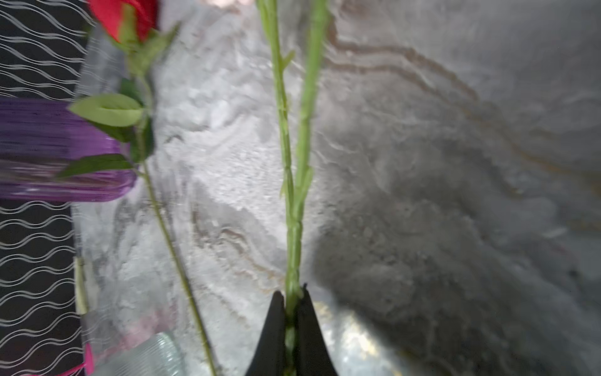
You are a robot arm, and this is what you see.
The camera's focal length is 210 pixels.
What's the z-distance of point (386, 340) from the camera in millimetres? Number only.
86
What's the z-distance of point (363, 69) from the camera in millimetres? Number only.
89
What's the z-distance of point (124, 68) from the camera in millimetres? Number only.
272
